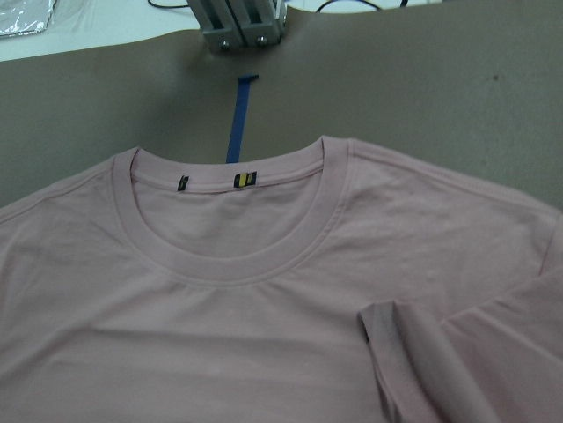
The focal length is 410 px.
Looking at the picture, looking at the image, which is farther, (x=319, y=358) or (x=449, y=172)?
(x=449, y=172)

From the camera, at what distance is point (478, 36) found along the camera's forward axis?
11.68 inches

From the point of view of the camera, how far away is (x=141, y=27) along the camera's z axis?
21.93 inches

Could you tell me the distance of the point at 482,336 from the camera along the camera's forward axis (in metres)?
0.223

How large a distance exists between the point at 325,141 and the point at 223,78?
0.112 meters

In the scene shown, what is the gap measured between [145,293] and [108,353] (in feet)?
0.148

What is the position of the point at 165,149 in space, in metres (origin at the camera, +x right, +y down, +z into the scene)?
(-0.094, -0.049, 0.329)

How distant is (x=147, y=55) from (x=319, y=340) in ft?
0.975

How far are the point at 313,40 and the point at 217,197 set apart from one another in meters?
0.152

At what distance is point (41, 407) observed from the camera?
0.887ft

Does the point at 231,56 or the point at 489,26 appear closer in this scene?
the point at 489,26

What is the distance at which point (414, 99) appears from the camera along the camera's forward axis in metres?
0.290

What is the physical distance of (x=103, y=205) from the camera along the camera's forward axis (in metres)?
0.322

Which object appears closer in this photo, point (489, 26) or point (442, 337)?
point (442, 337)

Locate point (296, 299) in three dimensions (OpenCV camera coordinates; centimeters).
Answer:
(0.9, 5.6, 25.6)

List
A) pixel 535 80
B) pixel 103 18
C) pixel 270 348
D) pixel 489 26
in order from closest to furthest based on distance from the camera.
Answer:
1. pixel 270 348
2. pixel 535 80
3. pixel 489 26
4. pixel 103 18

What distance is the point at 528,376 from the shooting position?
0.211 m

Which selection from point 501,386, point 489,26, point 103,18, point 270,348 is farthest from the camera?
point 103,18

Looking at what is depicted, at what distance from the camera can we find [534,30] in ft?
0.943

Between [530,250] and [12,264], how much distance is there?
368 millimetres

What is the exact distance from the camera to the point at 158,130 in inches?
13.31

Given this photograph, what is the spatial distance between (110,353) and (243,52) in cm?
25.5

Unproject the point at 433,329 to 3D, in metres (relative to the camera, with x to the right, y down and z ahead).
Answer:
(0.085, 0.067, 0.229)
